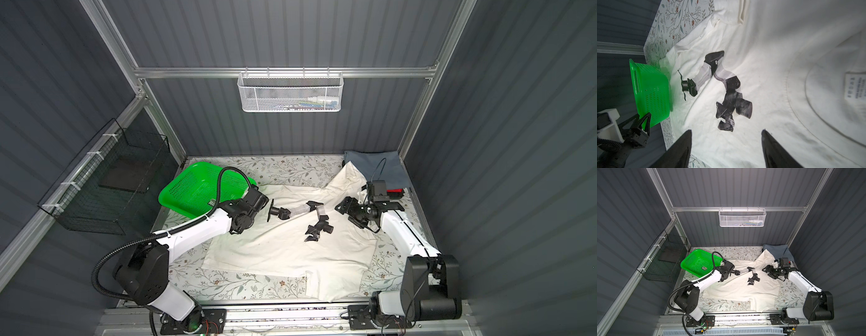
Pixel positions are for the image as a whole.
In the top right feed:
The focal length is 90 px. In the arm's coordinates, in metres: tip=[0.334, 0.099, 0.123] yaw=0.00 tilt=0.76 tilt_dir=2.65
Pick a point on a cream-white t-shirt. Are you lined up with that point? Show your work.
Cream-white t-shirt: at (771, 72)
Going straight down, the gripper lands at: (762, 103)
Gap right in the picture ≈ 0.013 m
Gap up in the picture ≈ 0.055 m
Picture right, in the arm's axes = (cos(yaw), sin(yaw)) = (cos(0.00), sin(0.00)) = (1.000, 0.000)
Picture up, in the arm's axes = (-sin(yaw), cos(yaw)) = (0.000, 1.000)
Move = gap right · picture right + gap up · picture up = 0.013 · (1.000, 0.000) + 0.055 · (0.000, 1.000) = (0.013, 0.055) m
Target = tip + move = (0.334, 0.099) + (0.013, 0.055) = (0.347, 0.154) m
Distance to move = √(0.013² + 0.055²) = 0.057 m
Lined up (within 0.02 m)? 0.057 ≥ 0.02, so no
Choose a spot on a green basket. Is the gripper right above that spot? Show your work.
Green basket: at (650, 89)
Going straight down, the gripper lands at: (762, 103)
Gap right in the picture ≈ -0.425 m
Gap up in the picture ≈ -0.021 m (measured in the arm's xy plane; from this camera angle, the point appears above the landing spot)
Picture right, in the arm's axes = (cos(yaw), sin(yaw)) = (cos(0.00), sin(0.00)) = (1.000, 0.000)
Picture up, in the arm's axes = (-sin(yaw), cos(yaw)) = (0.000, 1.000)
Move = gap right · picture right + gap up · picture up = -0.425 · (1.000, 0.000) + (-0.021) · (0.000, 1.000) = (-0.425, -0.021) m
Target = tip + move = (0.334, 0.099) + (-0.425, -0.021) = (-0.091, 0.078) m
Distance to move = √((-0.425)² + (-0.021)²) = 0.426 m
Lined up (within 0.02 m)? 0.426 ≥ 0.02, so no
